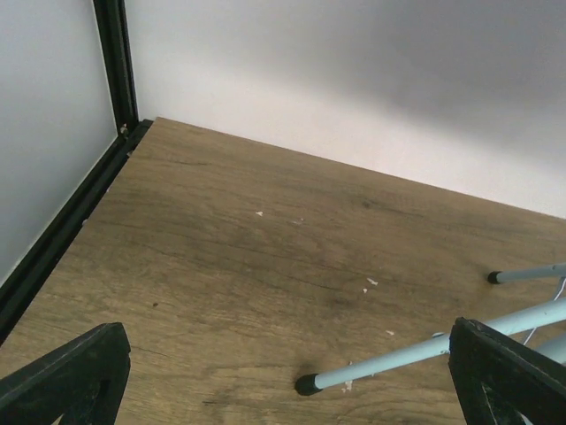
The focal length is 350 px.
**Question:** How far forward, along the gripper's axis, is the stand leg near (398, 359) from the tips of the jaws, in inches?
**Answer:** 5.6 in

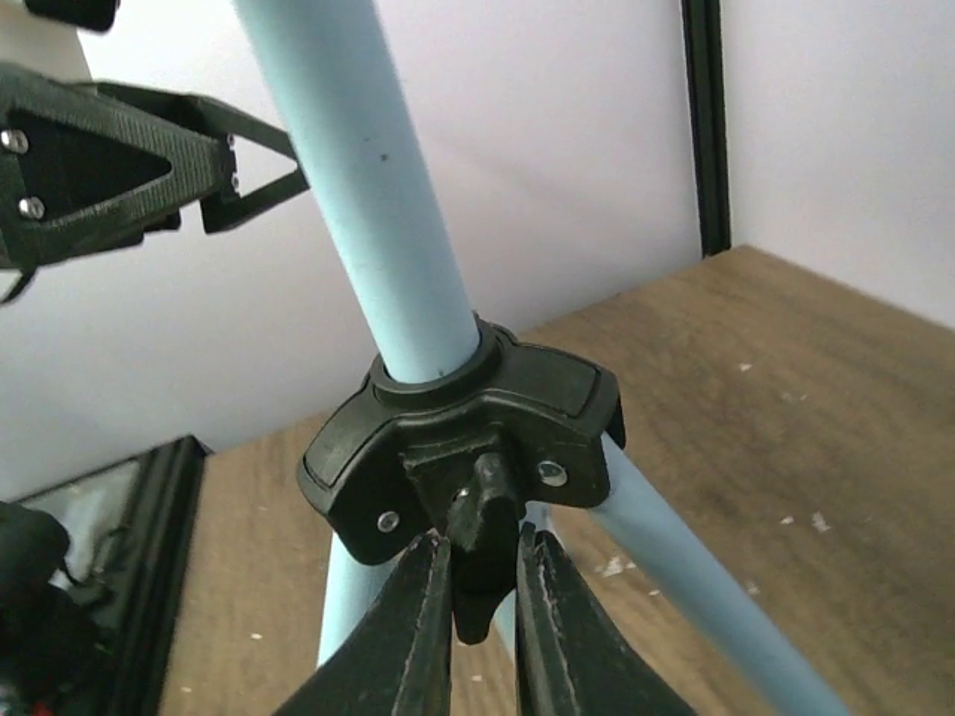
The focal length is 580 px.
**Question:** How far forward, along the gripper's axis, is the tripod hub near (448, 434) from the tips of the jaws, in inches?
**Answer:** 0.7 in

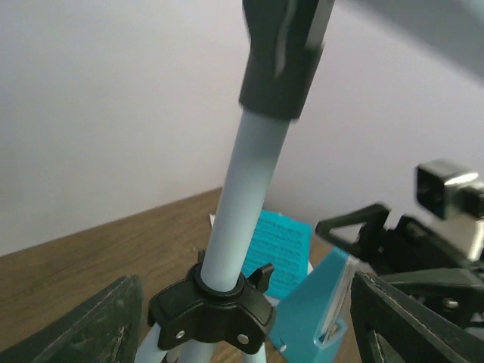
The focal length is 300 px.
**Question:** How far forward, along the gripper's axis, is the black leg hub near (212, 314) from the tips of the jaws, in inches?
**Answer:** 1.1 in

